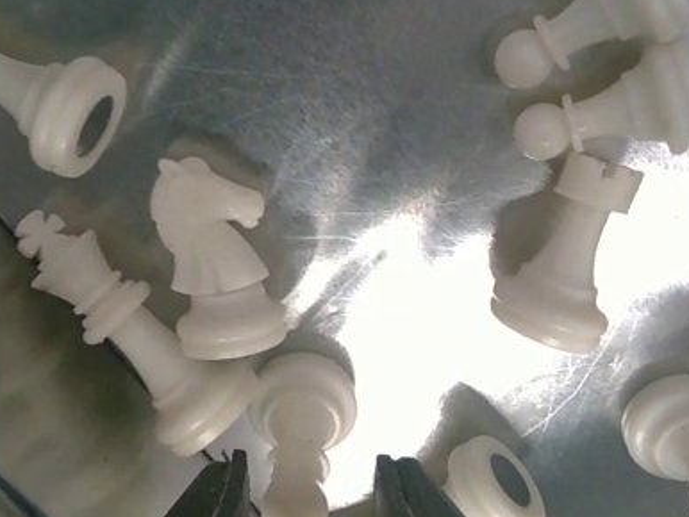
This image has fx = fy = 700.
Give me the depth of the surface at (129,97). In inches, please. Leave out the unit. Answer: 4.2
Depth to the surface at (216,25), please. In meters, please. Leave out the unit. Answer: 0.102
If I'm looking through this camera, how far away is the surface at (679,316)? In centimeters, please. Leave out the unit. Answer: 12.2
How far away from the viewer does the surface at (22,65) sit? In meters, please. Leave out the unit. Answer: 0.096
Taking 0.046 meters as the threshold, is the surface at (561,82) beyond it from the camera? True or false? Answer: True
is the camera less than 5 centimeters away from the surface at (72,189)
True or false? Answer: False
